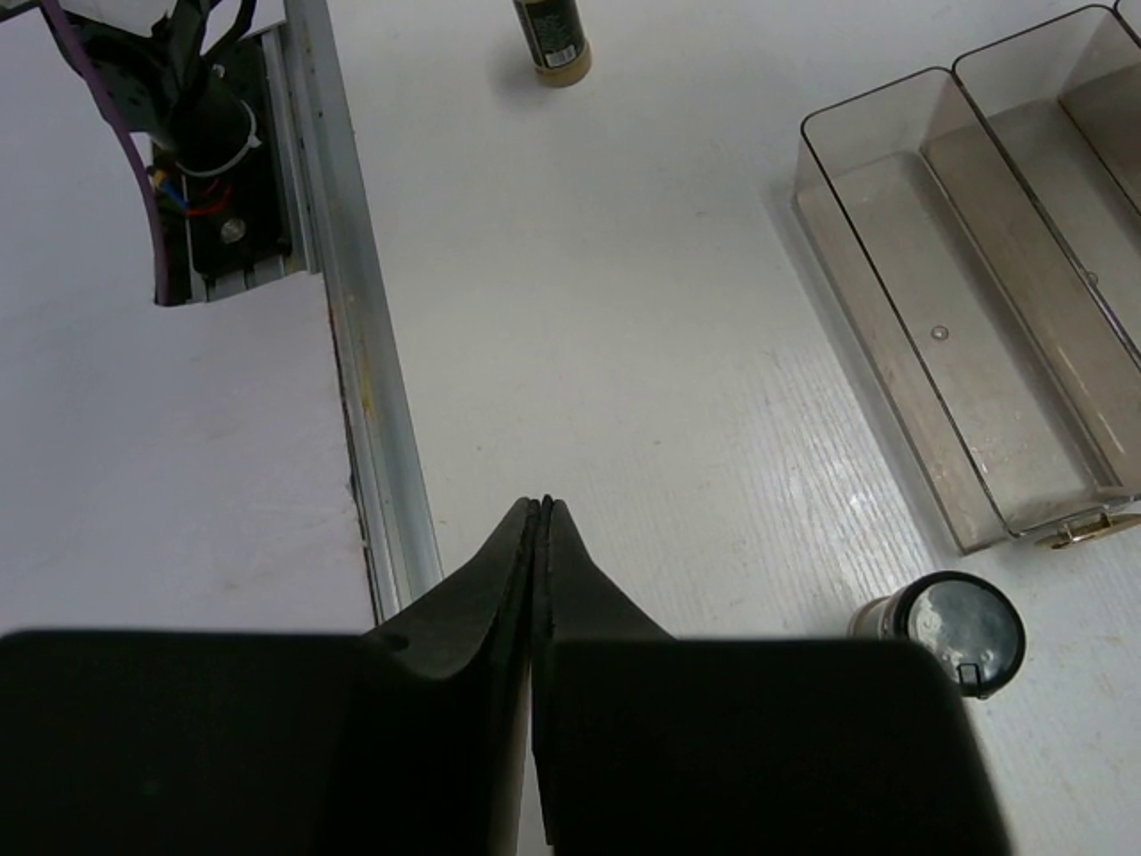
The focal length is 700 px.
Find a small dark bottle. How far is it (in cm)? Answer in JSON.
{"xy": [551, 40], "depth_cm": 43.5}
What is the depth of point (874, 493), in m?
0.350
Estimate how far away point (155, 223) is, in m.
0.486
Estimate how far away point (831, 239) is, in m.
0.394
